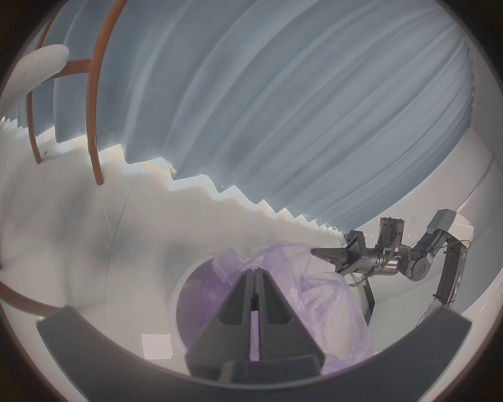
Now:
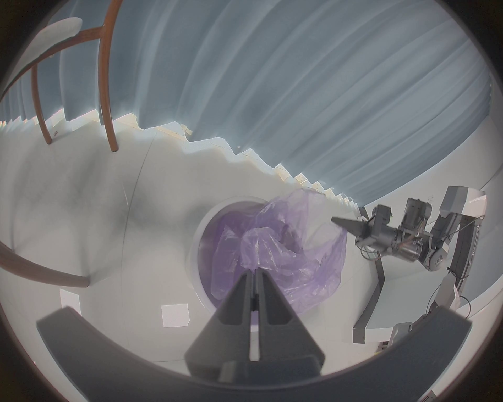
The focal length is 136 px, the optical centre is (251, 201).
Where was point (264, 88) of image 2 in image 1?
[248, 131]
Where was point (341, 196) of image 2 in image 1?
[325, 226]
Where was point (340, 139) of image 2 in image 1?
[321, 176]
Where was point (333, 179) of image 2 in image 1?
[316, 212]
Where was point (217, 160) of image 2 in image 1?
[201, 197]
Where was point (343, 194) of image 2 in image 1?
[327, 224]
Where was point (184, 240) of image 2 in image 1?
[165, 280]
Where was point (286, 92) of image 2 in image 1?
[268, 136]
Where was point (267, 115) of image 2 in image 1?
[250, 157]
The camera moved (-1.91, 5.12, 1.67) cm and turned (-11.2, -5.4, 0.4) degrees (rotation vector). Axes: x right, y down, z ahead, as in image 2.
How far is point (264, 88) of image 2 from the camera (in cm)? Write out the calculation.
Match in image 1: (248, 131)
Lens distortion: too large to triangulate
Estimated depth ≈ 38.2 cm
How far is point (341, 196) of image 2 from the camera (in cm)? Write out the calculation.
Match in image 1: (325, 226)
Lens distortion: too large to triangulate
Estimated depth ≈ 119.8 cm
